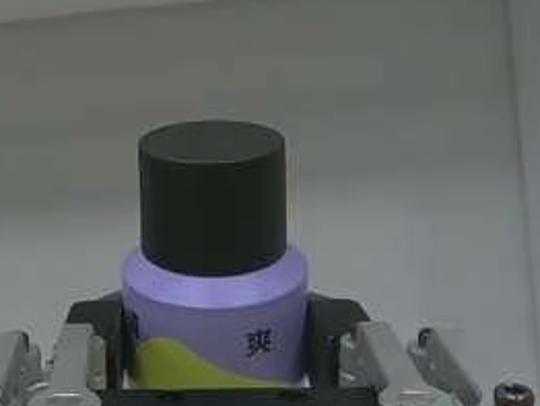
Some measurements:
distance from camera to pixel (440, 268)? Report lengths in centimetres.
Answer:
Looks like 36.4 centimetres.
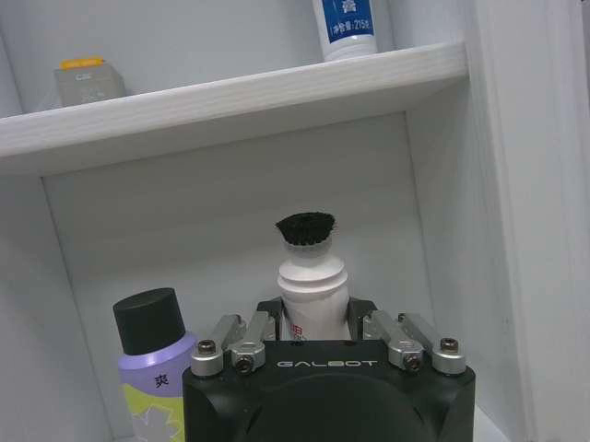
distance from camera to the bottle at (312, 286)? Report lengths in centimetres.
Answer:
Looks like 19.3 centimetres.
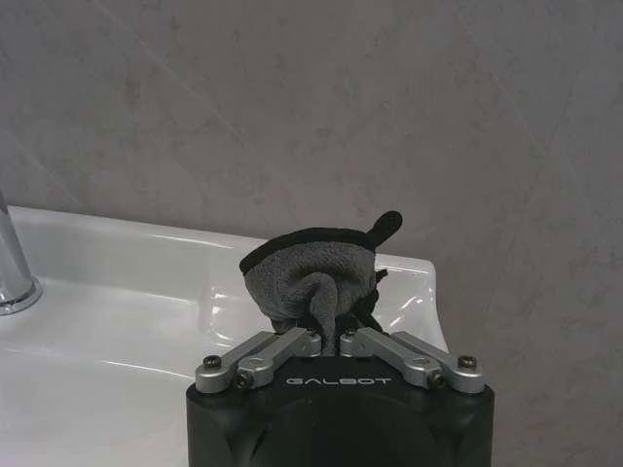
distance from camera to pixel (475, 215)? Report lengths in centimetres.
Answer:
Looks like 37.0 centimetres.
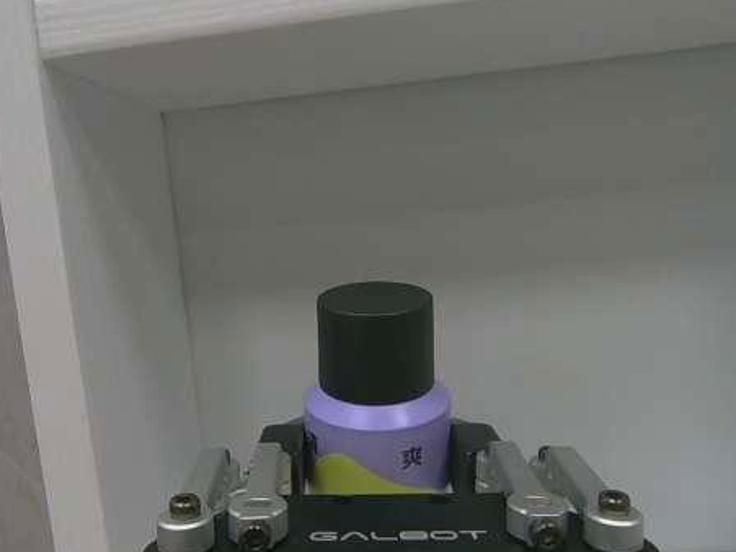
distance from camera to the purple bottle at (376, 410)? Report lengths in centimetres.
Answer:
Looks like 19.2 centimetres.
